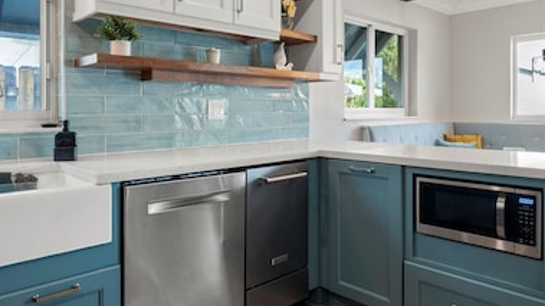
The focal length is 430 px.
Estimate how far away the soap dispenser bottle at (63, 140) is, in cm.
201.2
